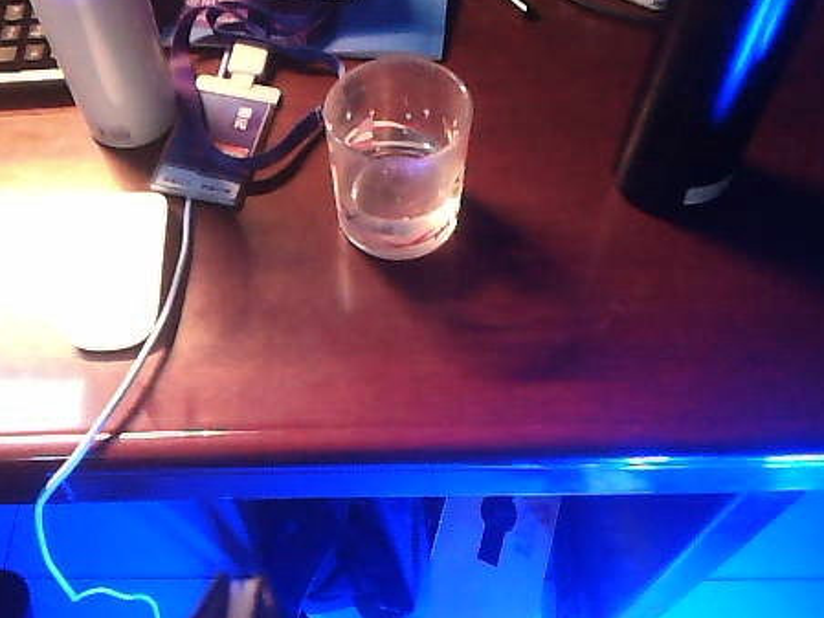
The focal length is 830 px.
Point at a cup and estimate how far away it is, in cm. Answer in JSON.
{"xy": [399, 116], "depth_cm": 48.8}
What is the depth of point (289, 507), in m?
1.05
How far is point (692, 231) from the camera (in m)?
0.49
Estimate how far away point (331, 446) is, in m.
0.43
